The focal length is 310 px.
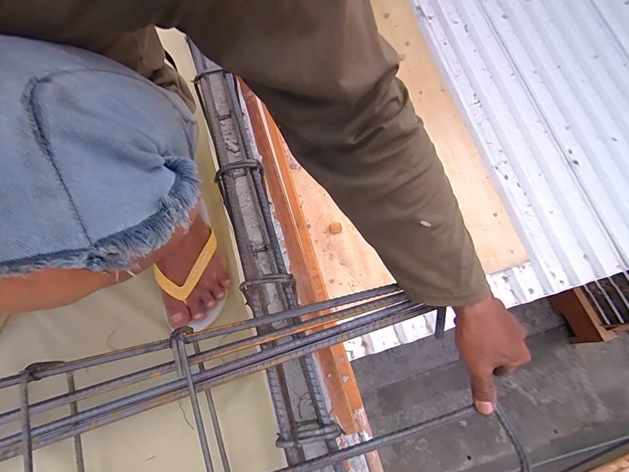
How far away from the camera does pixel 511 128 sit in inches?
83.69

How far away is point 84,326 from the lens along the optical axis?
18.82 inches

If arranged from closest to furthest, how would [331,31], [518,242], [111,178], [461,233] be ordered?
1. [111,178]
2. [331,31]
3. [461,233]
4. [518,242]

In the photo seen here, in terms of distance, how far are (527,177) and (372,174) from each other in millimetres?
2199

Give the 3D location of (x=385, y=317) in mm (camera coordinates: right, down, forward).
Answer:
(90, 104, 395)

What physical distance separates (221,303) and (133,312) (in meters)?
0.140

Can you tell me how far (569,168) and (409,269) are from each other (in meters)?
2.482

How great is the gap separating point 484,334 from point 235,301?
13.54 inches

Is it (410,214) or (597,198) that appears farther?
(597,198)

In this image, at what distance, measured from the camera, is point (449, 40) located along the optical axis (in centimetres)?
226.2

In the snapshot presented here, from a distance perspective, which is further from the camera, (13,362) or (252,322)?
(13,362)

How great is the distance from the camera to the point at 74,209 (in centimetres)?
13.4

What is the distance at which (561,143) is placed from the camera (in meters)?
2.174

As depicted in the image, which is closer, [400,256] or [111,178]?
[111,178]

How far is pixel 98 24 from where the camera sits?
16.9 cm

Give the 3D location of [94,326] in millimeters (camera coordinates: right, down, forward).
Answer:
(-342, 140, 479)

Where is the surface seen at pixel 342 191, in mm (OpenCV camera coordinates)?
(30, -48, 337)

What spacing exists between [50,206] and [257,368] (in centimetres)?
30.8

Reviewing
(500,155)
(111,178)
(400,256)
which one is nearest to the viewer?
(111,178)

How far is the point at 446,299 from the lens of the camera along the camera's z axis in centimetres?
33.1

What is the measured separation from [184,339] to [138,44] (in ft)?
1.059

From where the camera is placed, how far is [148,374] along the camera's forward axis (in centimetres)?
38.1

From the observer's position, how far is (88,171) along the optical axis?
14.1 cm
